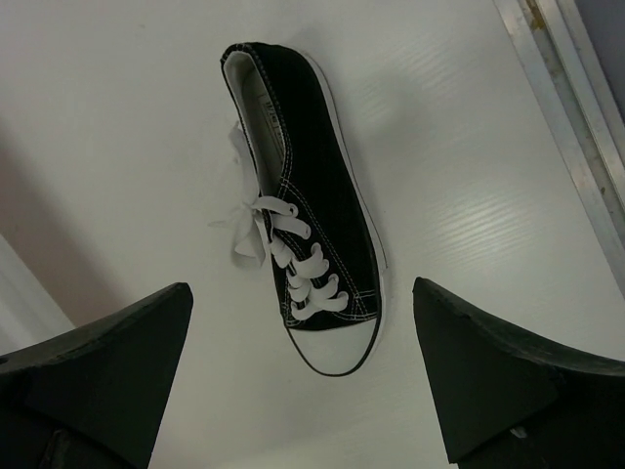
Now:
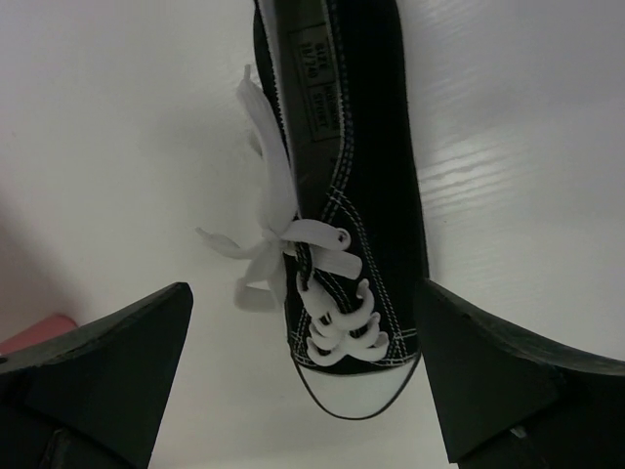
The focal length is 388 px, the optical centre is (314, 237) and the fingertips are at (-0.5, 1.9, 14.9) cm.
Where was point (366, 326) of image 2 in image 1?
[324, 280]
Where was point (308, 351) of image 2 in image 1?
[291, 311]
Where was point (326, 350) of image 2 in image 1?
[300, 302]
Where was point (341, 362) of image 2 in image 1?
[314, 315]
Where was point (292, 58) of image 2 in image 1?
[261, 110]
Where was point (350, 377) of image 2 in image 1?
[326, 332]
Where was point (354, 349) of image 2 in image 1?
[320, 300]
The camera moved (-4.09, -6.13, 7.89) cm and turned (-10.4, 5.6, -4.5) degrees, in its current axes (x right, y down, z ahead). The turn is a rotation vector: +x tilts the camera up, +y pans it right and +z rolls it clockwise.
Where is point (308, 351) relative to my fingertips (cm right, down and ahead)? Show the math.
In image 1: (291, 311)
Lens distortion: small
Without the rotation = (291, 311) rotated by (10.4, -5.6, 4.5) degrees = (250, 237)
Disparity in y = 237 − 351 = -114 px
Pixels from centre = 237 − 237 = 0 px
Depth = (focal length × move down − pixels from centre × move ahead) / disparity = (388 × (-6.13) − 0 × 7.89) / (-114) = (-2378.44 − 0) / (-114) = -2378.44 / (-114) = 20.9 cm
Right of the camera = (x − centre x) × depth / focal length = (308 − 314) × 20.9 / 388 = -0.3 cm
Down from the camera = (y − centre y) × depth / focal length = (351 − 237) × 20.9 / 388 = 6.1 cm
Offset = (right, down, depth) − fingertips = (-0.3, 6.1, 20.9) − (-0.5, 1.9, 14.9) = (0.2, 4.2, 6.0) cm
Between the fingers? no
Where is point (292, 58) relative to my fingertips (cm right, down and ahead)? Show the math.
In image 1: (261, 110)
Lens distortion: small
Without the rotation = (261, 110) rotated by (10.4, -5.6, 4.5) degrees = (230, 17)
Disparity in x = 230 − 292 = -62 px
Pixels from centre = 230 − 314 = -84 px
Depth = (focal length × move right − pixels from centre × move ahead) / disparity = (388 × (-4.09) − (-84) × 7.89) / (-62) = (-1586.92 − (-662.76)) / (-62) = -924.16 / (-62) = 14.9 cm
Right of the camera = (x − centre x) × depth / focal length = (292 − 314) × 14.9 / 388 = -0.8 cm
Down from the camera = (y − centre y) × depth / focal length = (58 − 237) × 14.9 / 388 = -6.9 cm
Offset = (right, down, depth) − fingertips = (-0.8, -6.9, 14.9) − (-0.5, 1.9, 14.9) = (-0.3, -8.8, 0.0) cm
Between the fingers? no
